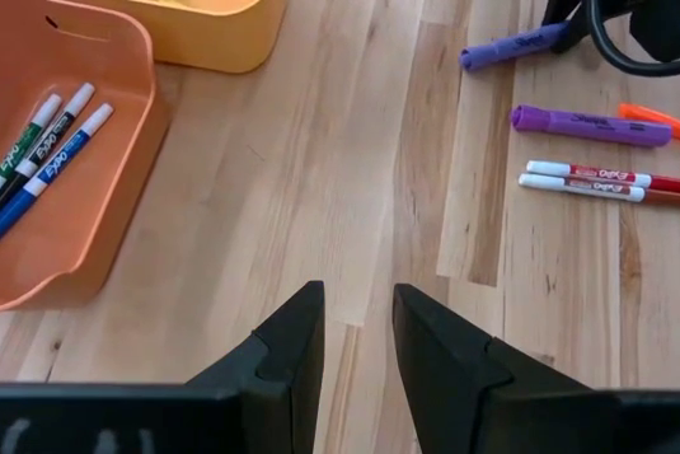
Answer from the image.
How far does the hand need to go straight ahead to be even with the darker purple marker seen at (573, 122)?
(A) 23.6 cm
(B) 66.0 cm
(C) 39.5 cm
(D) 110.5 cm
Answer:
A
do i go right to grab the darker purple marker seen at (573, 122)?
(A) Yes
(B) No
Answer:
A
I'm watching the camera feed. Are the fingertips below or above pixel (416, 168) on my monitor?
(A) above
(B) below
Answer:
B
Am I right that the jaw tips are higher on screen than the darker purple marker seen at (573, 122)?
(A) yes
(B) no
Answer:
B
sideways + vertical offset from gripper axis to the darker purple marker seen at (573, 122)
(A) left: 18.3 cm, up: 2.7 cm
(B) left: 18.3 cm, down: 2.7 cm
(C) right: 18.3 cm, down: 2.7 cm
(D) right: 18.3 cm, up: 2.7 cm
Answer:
D
